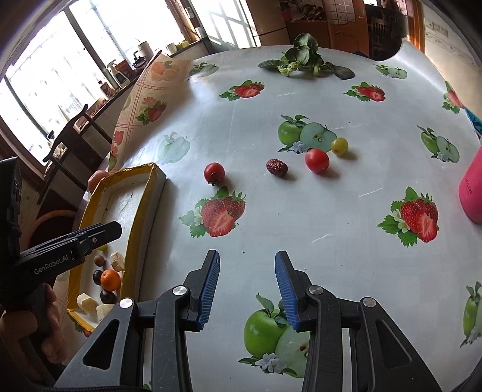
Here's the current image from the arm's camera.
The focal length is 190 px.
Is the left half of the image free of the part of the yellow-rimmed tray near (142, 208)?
no
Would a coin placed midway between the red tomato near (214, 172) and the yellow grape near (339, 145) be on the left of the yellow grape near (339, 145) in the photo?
yes
